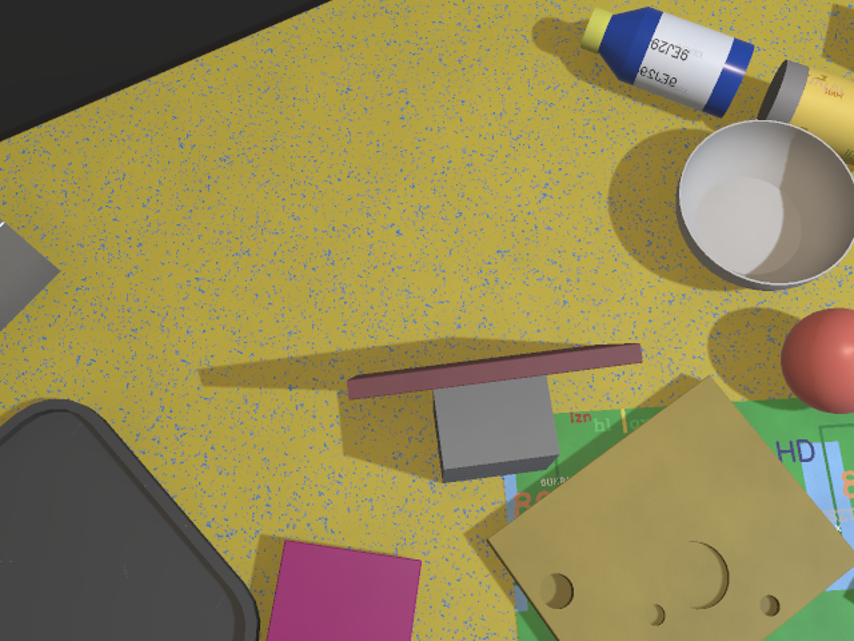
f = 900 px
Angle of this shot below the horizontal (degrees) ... 73°
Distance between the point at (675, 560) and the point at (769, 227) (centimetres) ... 24 cm
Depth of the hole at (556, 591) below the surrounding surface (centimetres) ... 1 cm
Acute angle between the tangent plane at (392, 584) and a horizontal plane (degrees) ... 0°
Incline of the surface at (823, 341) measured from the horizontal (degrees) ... 37°
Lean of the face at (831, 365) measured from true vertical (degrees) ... 55°
